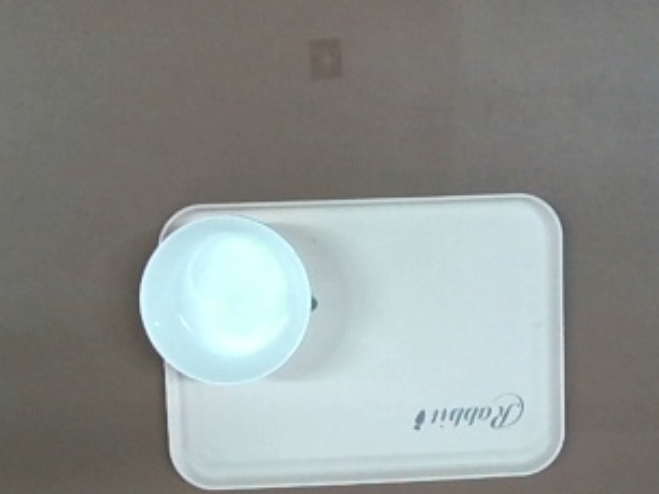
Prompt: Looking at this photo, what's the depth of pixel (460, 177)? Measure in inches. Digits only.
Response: 25.0

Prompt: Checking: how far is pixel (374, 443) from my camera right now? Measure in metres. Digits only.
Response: 0.646

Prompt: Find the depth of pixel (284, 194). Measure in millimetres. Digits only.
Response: 632

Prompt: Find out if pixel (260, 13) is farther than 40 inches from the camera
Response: No

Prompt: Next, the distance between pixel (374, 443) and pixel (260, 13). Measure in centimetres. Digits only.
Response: 33.8

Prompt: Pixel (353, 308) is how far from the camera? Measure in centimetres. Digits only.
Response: 63.9

